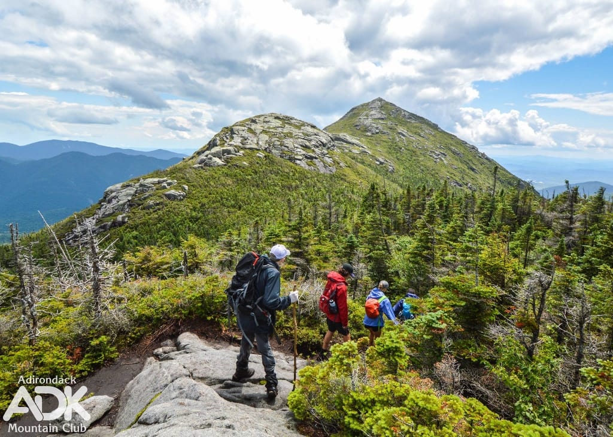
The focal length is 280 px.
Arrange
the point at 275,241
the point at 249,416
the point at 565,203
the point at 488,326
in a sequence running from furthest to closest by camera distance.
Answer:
1. the point at 565,203
2. the point at 275,241
3. the point at 488,326
4. the point at 249,416

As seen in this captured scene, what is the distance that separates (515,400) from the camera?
19.6ft

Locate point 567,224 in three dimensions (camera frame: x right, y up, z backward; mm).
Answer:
(33856, -739, -36219)

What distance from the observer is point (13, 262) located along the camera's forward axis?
9.34m

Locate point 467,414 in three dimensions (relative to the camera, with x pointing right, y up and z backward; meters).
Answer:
(2.44, -2.97, -4.22)

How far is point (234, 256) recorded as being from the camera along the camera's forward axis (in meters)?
30.4

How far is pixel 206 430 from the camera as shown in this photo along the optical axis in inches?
147

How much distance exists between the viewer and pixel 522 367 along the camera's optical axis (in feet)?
18.8

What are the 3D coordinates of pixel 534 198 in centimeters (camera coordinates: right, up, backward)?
(4237, 373, -5188)

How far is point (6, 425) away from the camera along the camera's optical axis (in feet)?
19.2

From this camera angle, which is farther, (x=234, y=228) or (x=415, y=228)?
(x=234, y=228)

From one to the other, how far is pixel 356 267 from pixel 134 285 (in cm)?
1752

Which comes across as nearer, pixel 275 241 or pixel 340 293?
pixel 340 293

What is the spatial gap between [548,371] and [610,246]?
19.0 meters

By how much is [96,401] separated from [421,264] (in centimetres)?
1931

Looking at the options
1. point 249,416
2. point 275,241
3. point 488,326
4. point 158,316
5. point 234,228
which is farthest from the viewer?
point 234,228

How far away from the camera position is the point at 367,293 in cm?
2361

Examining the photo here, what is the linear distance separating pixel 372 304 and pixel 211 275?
6322 millimetres

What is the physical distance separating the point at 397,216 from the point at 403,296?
27682mm

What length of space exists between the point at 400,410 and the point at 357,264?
22.2 metres

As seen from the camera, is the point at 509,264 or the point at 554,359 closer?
the point at 554,359

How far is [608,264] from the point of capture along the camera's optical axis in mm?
18062

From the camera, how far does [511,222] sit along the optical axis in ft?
144
